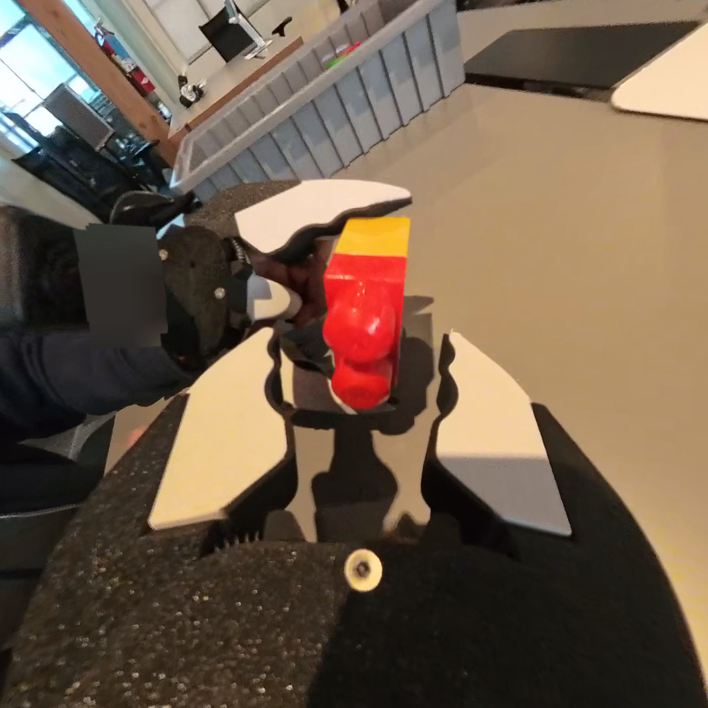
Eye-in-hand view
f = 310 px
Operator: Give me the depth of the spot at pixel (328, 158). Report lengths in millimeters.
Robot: 425mm
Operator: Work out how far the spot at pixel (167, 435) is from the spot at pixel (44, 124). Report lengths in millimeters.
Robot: 7858mm
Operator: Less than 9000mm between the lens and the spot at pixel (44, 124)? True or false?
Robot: True
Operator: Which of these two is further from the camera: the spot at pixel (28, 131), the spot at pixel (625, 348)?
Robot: The spot at pixel (28, 131)
